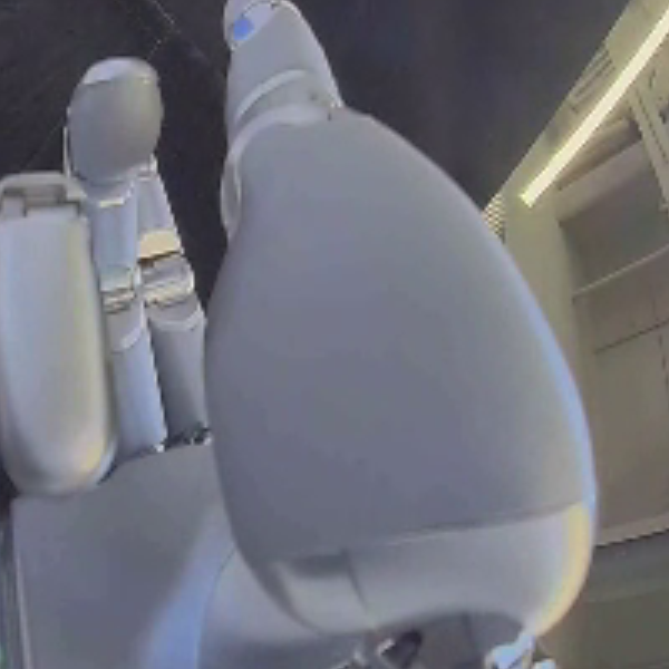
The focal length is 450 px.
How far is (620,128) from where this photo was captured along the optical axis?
241.4 centimetres

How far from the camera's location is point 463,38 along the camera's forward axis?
3.503 ft

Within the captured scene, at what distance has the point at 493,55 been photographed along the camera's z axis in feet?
3.641

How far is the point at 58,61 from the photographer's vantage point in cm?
61.2

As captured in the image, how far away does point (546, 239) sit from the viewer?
8.066 ft

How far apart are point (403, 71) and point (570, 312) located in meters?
1.942

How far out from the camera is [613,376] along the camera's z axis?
2.569m

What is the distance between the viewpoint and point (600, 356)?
2639mm

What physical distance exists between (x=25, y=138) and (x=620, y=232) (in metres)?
2.986

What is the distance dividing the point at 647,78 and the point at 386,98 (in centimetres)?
207.3

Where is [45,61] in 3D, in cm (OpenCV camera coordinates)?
(-49.0, -35.2, 59.2)

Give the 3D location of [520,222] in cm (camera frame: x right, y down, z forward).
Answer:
(98.2, -42.1, 227.0)

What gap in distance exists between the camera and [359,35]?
1.008 metres

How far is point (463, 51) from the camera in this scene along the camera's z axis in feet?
3.573

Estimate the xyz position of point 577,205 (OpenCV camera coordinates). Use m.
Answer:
(1.520, -0.545, 2.586)

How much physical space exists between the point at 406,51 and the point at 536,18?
401 millimetres
